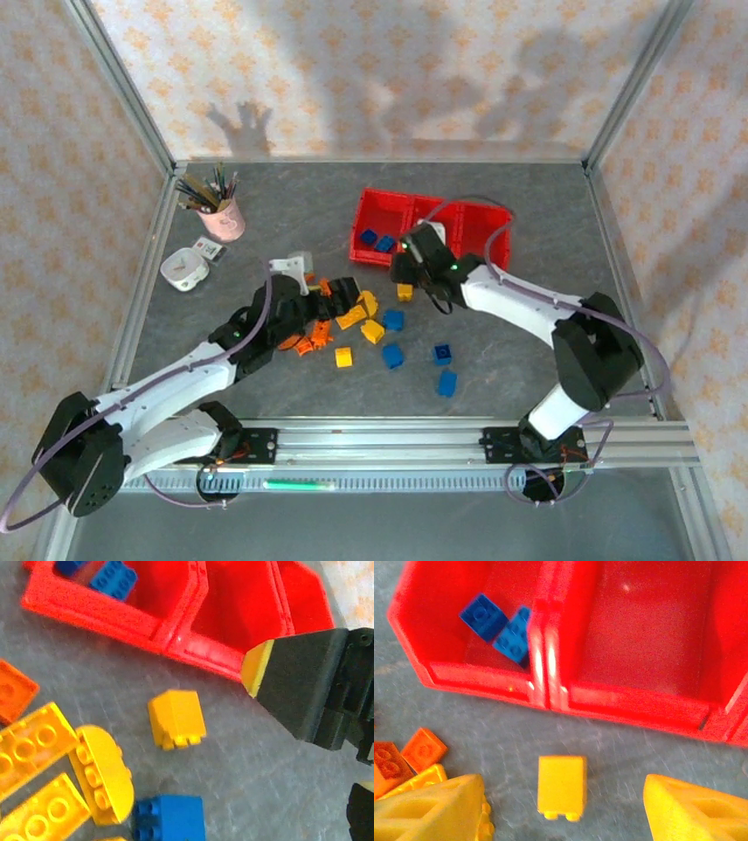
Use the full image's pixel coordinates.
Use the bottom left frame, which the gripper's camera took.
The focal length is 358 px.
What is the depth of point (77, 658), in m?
0.284
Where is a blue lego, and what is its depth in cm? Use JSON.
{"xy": [169, 820], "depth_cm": 24.0}
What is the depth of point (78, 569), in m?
0.305
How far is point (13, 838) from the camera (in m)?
0.197
